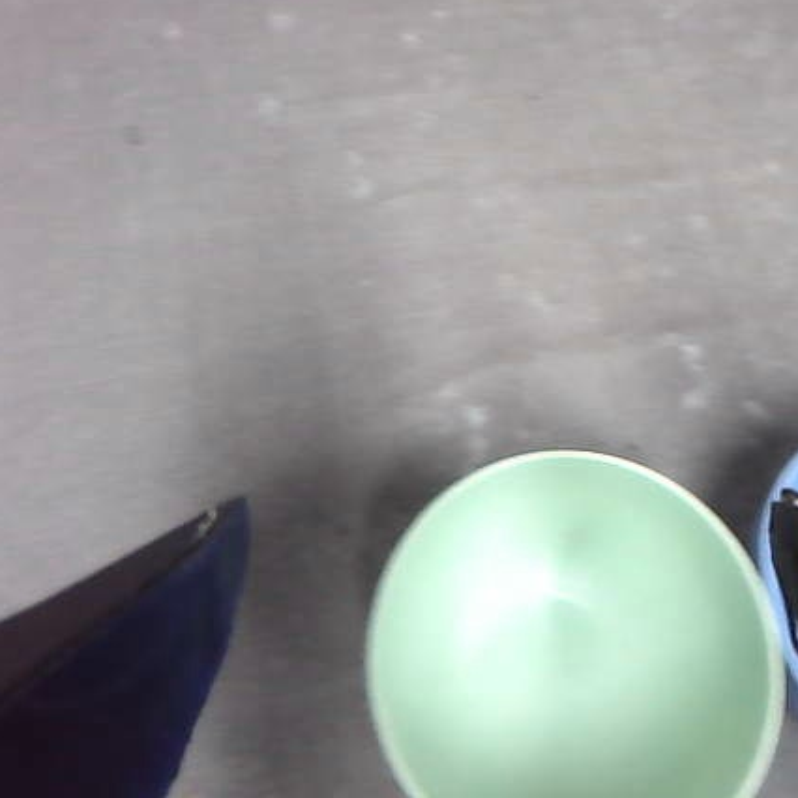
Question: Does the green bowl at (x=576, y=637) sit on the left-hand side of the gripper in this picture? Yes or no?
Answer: No.

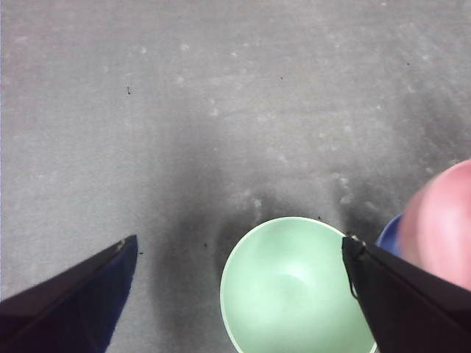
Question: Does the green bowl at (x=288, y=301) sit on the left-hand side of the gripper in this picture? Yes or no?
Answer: No.

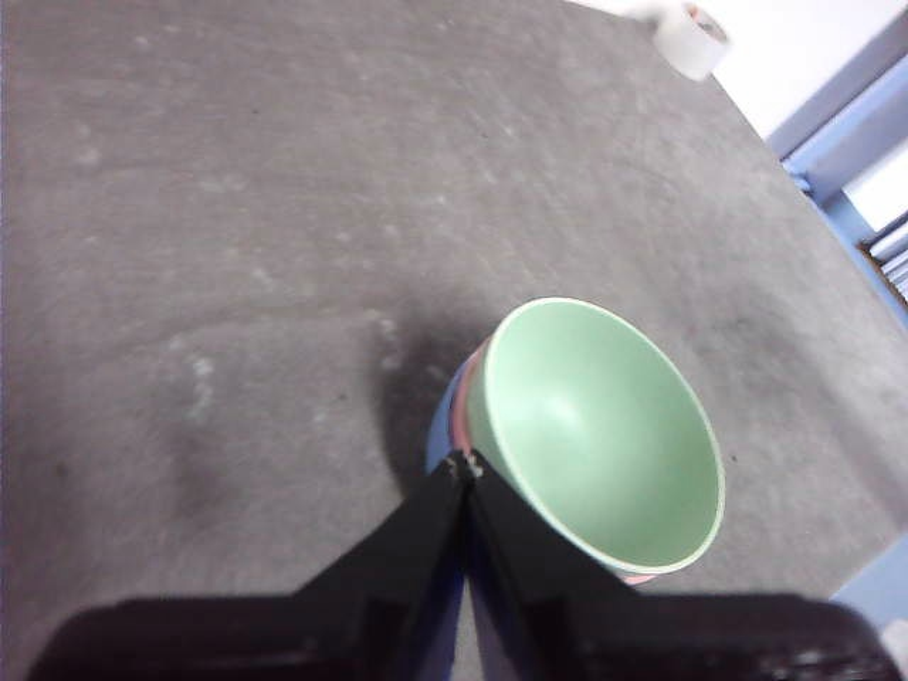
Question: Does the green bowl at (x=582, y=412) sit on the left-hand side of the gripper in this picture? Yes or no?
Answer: No.

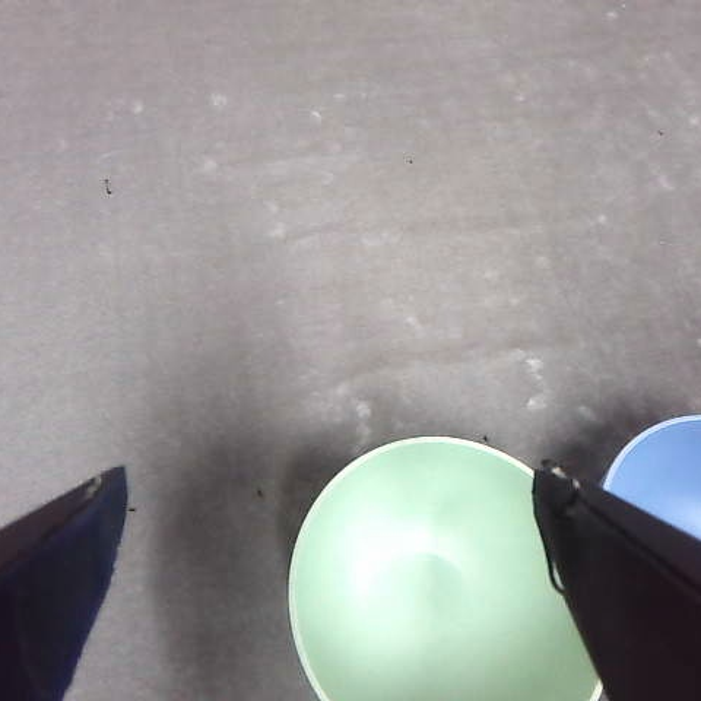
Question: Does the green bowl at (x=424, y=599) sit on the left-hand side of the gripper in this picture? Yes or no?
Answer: No.

